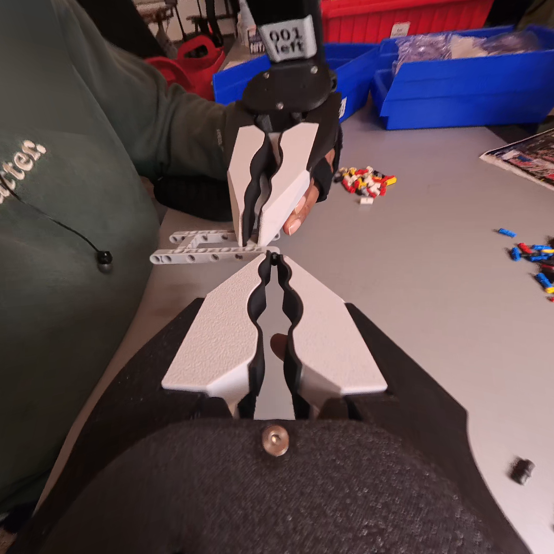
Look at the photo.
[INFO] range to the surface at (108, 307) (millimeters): 220
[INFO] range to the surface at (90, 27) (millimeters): 252
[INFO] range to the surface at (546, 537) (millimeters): 131
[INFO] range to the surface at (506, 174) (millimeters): 338
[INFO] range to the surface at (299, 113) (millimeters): 178
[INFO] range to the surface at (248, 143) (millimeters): 179
